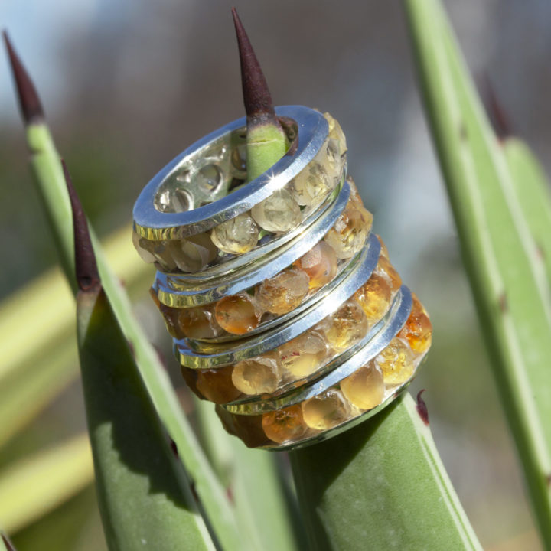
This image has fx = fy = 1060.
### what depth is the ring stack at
Depth: 9 centimeters.

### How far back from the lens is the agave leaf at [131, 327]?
Looks like 12 centimeters.

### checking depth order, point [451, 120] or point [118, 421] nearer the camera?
Point [118, 421] is nearer.

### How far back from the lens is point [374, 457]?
It's roughly 10 centimeters from the lens.

